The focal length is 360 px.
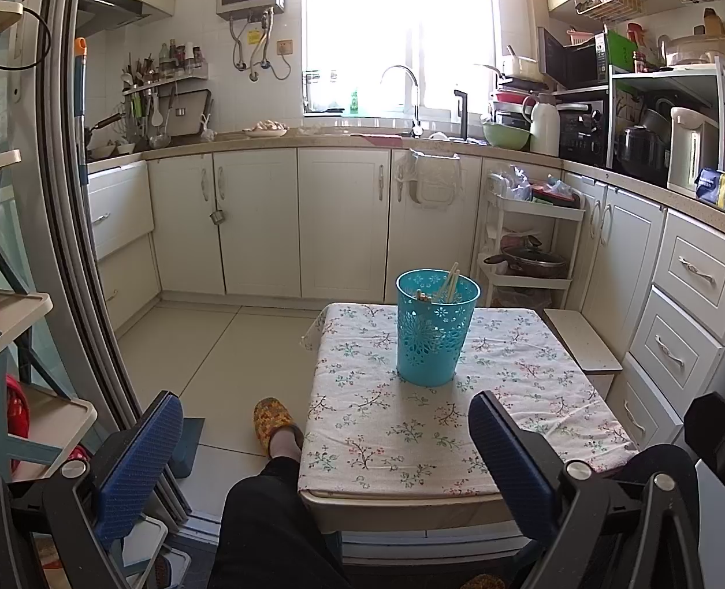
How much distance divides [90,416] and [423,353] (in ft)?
1.568

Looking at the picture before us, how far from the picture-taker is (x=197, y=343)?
1.323m

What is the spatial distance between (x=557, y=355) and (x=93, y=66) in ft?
7.948

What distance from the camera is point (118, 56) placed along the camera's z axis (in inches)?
52.44

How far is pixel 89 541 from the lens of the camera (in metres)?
0.039

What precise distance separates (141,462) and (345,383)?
0.487 m

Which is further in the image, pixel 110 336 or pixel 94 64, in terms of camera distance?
pixel 94 64

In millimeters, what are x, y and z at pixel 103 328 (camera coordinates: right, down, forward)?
(-393, 54, 436)

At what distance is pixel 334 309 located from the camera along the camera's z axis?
761mm

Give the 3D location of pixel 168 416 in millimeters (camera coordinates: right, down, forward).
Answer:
(-60, 39, 94)

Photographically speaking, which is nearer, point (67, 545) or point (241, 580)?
point (67, 545)

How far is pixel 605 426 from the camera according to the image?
17.34 inches

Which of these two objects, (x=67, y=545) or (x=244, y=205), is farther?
(x=244, y=205)

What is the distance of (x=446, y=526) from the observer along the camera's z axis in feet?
1.289

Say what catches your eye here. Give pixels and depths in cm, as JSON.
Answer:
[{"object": "yellow patterned slipper", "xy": [275, 416], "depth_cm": 90.0}]

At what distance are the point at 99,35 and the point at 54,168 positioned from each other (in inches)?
76.17

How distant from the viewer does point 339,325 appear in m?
0.710

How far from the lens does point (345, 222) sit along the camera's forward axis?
1.413 metres
